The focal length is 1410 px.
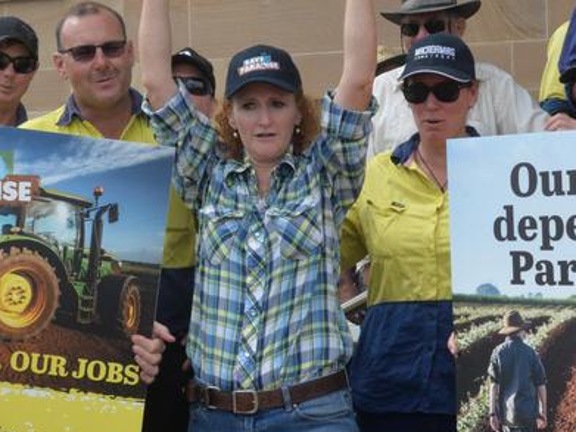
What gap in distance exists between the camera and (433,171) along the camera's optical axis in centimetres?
431

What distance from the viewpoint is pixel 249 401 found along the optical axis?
3.86m

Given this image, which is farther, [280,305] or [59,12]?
[59,12]

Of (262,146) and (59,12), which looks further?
(59,12)

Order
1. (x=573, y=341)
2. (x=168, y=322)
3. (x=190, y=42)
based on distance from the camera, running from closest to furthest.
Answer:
(x=573, y=341) < (x=168, y=322) < (x=190, y=42)

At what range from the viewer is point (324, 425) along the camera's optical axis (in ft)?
12.7

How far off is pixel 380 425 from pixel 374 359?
0.65ft

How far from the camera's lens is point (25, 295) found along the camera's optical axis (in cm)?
404

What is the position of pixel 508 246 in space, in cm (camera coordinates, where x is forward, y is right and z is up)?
(377, 59, -8)

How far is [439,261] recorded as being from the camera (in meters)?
4.21

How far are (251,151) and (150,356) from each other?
25.6 inches

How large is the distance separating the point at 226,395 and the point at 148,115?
92cm

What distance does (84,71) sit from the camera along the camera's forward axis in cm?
452

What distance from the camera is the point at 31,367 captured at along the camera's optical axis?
4.02 meters

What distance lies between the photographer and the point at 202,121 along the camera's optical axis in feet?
13.5

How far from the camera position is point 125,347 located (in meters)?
4.02

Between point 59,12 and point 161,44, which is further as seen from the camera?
point 59,12

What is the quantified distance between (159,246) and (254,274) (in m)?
0.32

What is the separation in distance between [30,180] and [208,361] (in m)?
0.74

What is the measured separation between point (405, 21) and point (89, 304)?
2441 millimetres

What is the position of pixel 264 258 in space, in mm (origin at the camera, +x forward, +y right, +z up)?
(3914, -66, -119)

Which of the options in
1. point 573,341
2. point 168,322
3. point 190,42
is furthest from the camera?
point 190,42

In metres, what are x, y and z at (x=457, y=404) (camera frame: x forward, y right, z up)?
(3.82, 0.46, -0.51)
